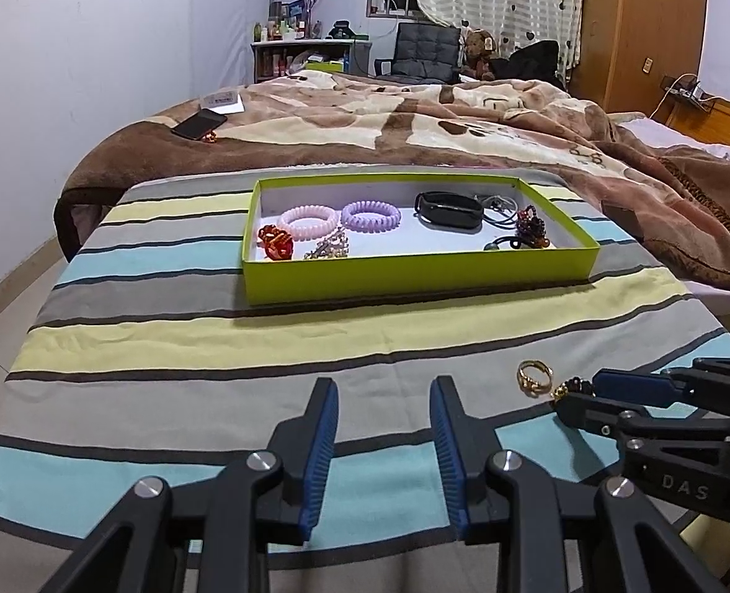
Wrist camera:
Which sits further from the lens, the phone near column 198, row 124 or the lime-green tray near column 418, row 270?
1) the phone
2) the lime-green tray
1
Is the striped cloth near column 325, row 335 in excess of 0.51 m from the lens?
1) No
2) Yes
1
